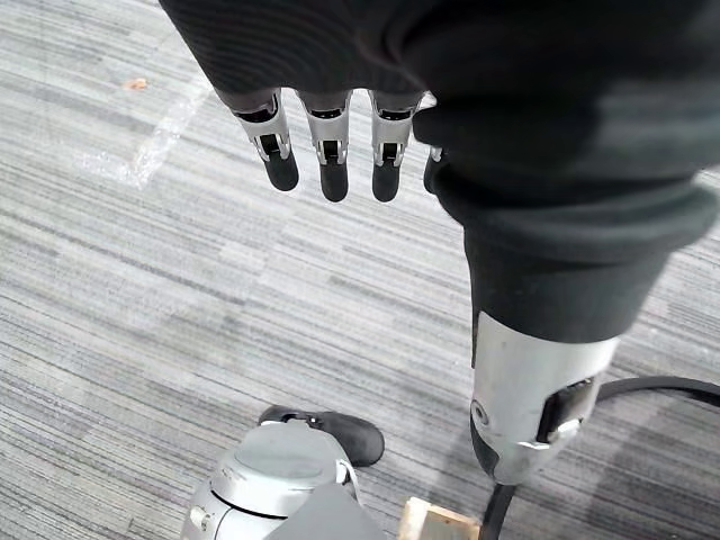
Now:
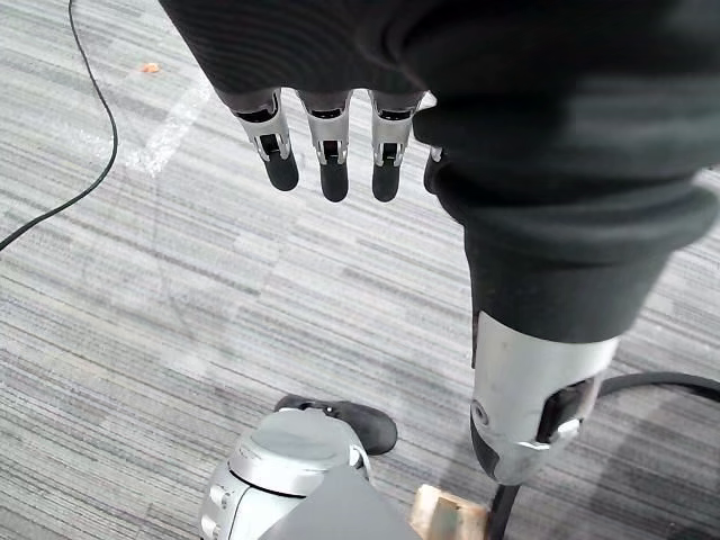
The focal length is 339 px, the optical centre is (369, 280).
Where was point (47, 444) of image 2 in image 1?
[30, 459]
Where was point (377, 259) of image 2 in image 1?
[363, 266]
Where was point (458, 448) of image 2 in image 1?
[448, 458]
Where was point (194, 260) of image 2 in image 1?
[179, 271]
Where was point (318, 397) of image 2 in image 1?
[303, 408]
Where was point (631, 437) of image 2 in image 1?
[628, 444]
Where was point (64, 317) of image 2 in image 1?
[49, 331]
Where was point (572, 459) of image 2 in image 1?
[566, 469]
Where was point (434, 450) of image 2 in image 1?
[423, 461]
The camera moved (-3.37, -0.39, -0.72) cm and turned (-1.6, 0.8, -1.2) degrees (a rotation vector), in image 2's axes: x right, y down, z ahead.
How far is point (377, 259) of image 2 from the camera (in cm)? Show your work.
Same point in image 1: (363, 266)
Lens distortion: small
Corrected for the turn = (363, 266) rotated by (1.6, -0.8, 1.2) degrees = (359, 256)
Shift in x = 359 - 377 = -18 px
Pixels from centre = 359 - 369 = -10 px
Depth = (focal length * move right - pixels from centre * move ahead) / shift = (339 * (-3.37) - (-10) * (-0.72)) / (-18) = (-1142.43 - 7.2) / (-18) = -1149.63 / (-18) = 63.9 cm
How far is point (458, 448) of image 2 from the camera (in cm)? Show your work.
Same point in image 1: (448, 458)
Lens distortion: small
Corrected for the turn = (448, 458) rotated by (1.6, -0.8, 1.2) degrees = (438, 447)
Shift in x = 438 - 458 = -20 px
Pixels from centre = 438 - 369 = 69 px
Depth = (focal length * move right - pixels from centre * move ahead) / shift = (339 * (-3.37) - 69 * (-0.72)) / (-20) = (-1142.43 - (-49.68)) / (-20) = -1092.75 / (-20) = 54.6 cm
